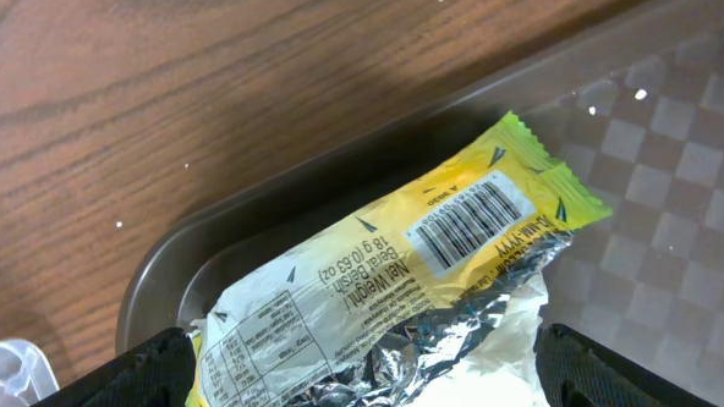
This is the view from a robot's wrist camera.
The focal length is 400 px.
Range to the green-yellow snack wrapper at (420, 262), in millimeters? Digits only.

108

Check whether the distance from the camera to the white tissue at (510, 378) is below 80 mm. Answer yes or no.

No.

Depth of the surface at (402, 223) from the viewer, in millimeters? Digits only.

114

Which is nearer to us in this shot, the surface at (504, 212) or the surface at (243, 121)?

surface at (504, 212)

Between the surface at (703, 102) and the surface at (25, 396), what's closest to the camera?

surface at (703, 102)

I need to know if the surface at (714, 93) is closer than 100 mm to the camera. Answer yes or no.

No.

